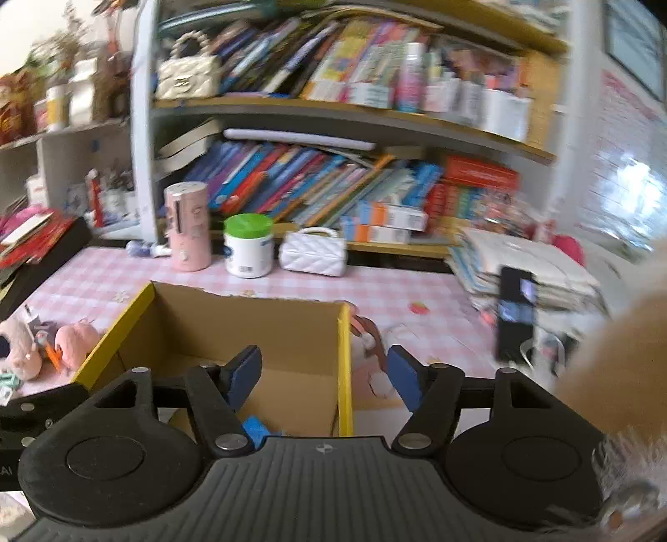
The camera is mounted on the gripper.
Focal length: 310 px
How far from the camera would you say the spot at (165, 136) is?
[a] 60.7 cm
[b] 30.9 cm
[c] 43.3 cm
a
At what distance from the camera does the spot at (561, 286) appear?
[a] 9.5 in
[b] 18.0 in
b
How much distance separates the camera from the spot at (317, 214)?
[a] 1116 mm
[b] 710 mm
b
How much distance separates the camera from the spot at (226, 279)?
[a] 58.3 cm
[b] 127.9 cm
a
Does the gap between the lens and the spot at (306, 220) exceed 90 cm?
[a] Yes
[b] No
b
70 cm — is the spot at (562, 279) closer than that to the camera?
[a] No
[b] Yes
b
